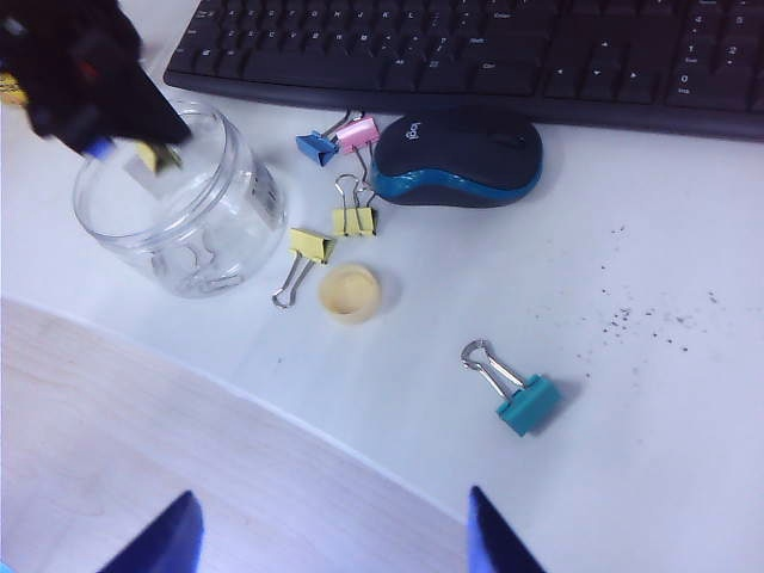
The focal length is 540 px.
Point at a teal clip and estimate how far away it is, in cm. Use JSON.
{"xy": [527, 406], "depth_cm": 23.7}
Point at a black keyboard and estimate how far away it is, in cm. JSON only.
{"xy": [640, 65], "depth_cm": 29.4}
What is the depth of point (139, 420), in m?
0.38
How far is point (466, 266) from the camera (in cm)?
29.2
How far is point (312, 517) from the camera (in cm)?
31.3
